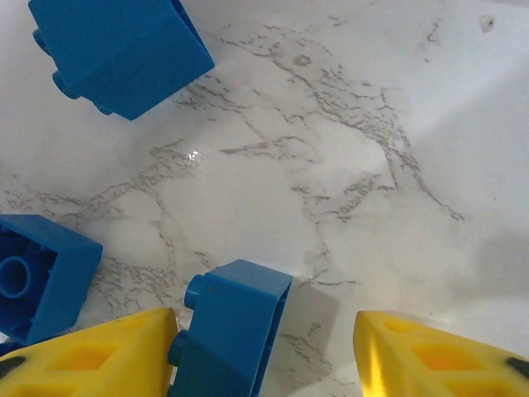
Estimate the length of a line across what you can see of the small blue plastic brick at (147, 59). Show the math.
Real size ~ 4.7 cm
Endpoints: (54, 59), (212, 59)
Size in the image = 212 - 54 = 158 px
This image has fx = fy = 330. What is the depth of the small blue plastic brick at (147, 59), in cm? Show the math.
Depth = focal length * real size / size in the image = 330 * 4.7 / 158 = 9.8 cm
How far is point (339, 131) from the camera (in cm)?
10.7
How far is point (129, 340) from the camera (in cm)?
7.1
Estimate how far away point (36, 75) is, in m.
0.13
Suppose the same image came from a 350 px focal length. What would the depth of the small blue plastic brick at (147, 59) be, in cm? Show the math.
Depth = focal length * real size / size in the image = 350 * 4.7 / 158 = 10.4 cm
